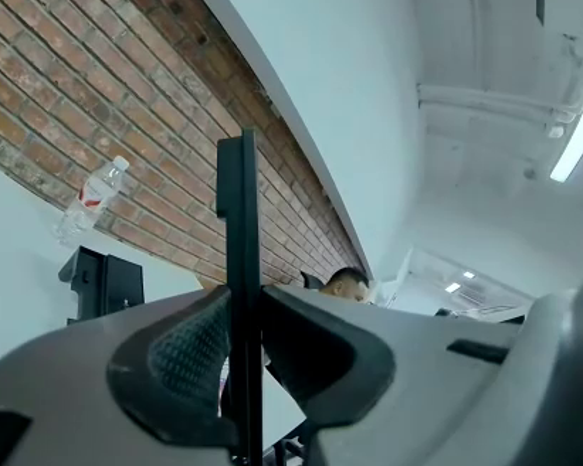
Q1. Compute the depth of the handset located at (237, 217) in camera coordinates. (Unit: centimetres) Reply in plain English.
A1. The depth of the handset located at (237, 217) is 10.9 cm.

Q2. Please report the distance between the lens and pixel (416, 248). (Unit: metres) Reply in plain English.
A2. Looking through the camera, pixel (416, 248) is about 2.936 m away.

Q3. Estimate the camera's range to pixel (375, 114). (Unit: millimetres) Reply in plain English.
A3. The range from the camera to pixel (375, 114) is 1074 mm.

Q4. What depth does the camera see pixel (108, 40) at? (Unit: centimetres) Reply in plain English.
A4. Pixel (108, 40) has a depth from the camera of 24.9 cm.

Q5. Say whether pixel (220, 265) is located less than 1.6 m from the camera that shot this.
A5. Yes

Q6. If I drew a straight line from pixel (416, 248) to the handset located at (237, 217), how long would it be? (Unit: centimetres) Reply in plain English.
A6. The real-world distance between pixel (416, 248) and the handset located at (237, 217) is approximately 333.3 cm.

